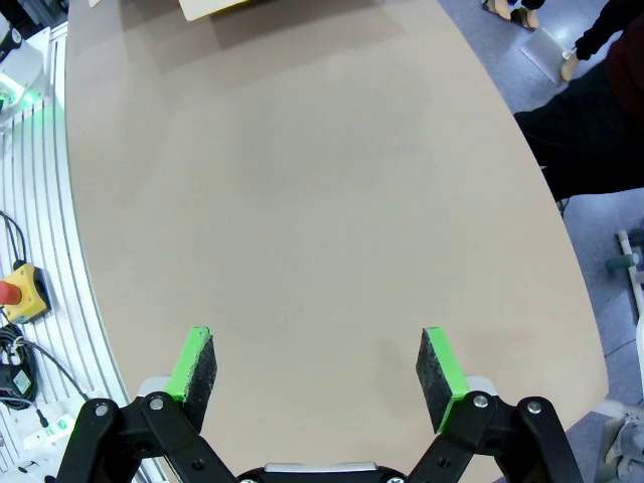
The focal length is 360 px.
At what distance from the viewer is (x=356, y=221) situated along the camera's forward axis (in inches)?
16.15

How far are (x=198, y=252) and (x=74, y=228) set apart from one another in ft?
1.076

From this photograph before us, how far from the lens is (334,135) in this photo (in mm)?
423

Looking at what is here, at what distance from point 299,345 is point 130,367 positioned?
202 millimetres

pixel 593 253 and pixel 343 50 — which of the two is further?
pixel 593 253

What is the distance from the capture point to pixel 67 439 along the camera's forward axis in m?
0.407

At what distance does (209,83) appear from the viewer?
1.384 ft

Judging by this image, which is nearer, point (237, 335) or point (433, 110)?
point (237, 335)

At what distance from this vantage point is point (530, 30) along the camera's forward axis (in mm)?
1525

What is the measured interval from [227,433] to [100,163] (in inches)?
14.56

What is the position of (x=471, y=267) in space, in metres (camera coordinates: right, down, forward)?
(0.178, 0.022, 0.410)

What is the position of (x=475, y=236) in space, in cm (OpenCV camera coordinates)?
(18.7, -1.4, 41.7)

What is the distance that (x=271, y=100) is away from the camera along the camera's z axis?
1.395 ft

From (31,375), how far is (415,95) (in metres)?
0.764

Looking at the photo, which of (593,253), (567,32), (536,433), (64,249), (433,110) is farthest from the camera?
(567,32)

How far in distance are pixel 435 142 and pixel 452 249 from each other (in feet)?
0.453

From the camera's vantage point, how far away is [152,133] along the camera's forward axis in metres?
0.414

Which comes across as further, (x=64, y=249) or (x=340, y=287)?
(x=64, y=249)

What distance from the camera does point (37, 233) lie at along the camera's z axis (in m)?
0.523

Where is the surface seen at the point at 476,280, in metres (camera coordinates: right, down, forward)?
(0.184, 0.038, 0.408)

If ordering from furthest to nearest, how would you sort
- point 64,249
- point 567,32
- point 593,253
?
point 567,32 → point 593,253 → point 64,249

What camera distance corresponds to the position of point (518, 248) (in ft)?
1.373

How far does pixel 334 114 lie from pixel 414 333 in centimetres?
27.9
